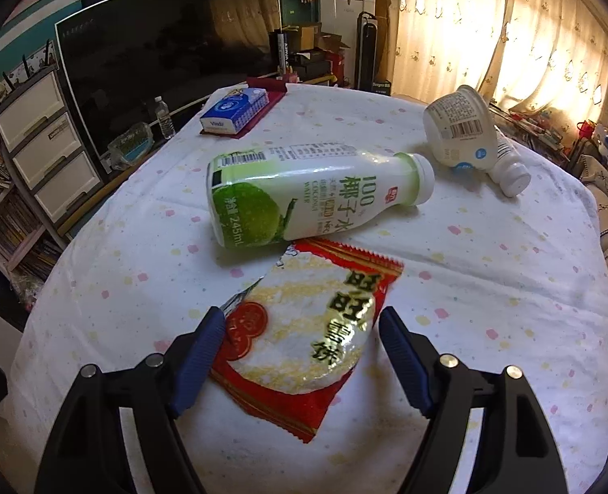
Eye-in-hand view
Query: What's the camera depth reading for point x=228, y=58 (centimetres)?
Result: 121.4 cm
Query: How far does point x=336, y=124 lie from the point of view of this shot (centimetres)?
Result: 26.8 cm
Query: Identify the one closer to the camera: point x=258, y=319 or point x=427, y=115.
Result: point x=258, y=319
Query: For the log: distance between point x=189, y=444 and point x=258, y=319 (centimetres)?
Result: 8.2 cm
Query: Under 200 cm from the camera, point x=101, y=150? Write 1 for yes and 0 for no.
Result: 1
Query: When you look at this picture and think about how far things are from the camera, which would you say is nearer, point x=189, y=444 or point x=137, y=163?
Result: point x=189, y=444
